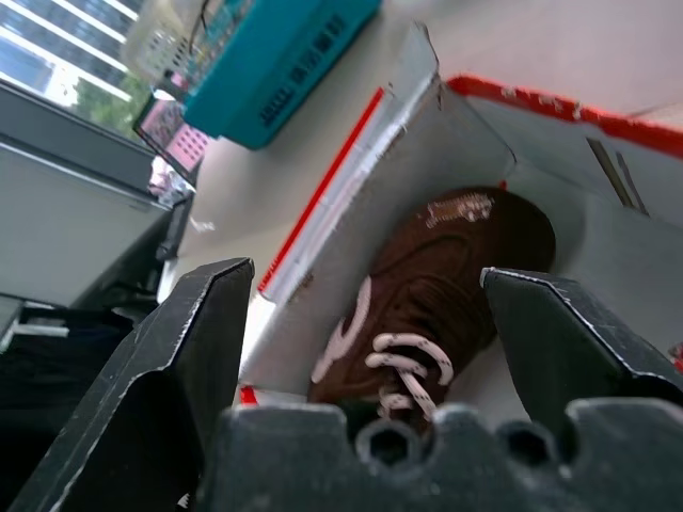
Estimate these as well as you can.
Is the surface at (274, 81) nearer to the camera than the surface at (517, 191), or the other way round? Reply in plain English.
That's the surface at (517, 191).
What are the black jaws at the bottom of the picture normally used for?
Gripping objects
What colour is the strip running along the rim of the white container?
Red
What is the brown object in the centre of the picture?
Shoe
How far away from the viewer does the shoe located at (427, 309) sit? Reply in plain English.
16.1 centimeters from the camera.
